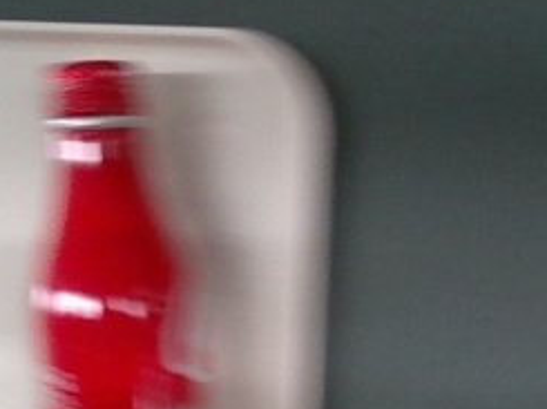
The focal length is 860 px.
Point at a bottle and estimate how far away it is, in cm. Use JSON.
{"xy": [112, 298], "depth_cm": 27.2}
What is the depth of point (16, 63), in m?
0.308
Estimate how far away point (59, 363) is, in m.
0.276
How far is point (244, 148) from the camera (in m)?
0.303
